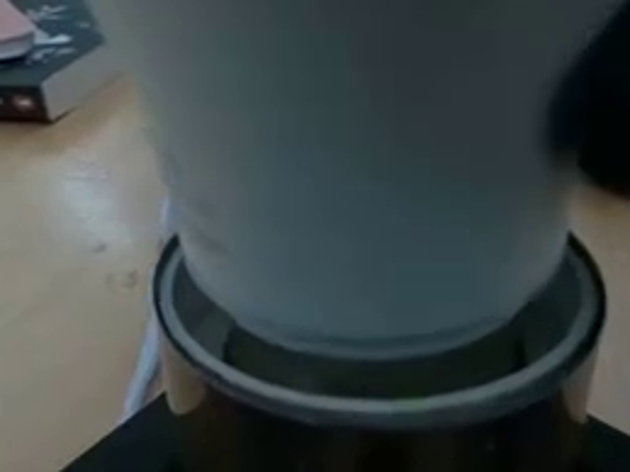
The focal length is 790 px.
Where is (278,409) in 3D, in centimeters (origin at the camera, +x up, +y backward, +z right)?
(-1.4, -6.1, -0.3)

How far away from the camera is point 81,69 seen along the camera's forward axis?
0.336m

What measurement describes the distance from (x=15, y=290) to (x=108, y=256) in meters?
0.027

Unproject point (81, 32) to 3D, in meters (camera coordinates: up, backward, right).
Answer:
(0.095, -0.368, -0.109)

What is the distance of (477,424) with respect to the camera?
0.061 meters

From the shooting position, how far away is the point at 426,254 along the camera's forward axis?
5.8cm

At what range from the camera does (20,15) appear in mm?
368

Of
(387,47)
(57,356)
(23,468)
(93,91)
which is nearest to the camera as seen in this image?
(387,47)

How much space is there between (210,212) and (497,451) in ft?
0.098

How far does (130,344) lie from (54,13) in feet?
0.866

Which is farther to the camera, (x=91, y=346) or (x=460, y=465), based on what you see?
(x=91, y=346)

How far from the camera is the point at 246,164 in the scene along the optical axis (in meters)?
0.055

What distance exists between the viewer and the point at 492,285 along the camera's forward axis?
6.2cm

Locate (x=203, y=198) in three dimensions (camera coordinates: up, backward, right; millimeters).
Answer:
(3, -60, -9)

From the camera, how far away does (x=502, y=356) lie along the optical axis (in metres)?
0.065

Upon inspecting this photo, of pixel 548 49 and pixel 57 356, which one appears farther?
pixel 57 356

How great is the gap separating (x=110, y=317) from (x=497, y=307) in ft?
0.496

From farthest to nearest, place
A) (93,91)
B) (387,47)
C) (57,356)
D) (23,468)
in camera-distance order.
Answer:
(93,91)
(57,356)
(23,468)
(387,47)

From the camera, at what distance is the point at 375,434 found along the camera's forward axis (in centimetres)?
6.0

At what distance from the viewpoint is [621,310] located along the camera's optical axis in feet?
0.626
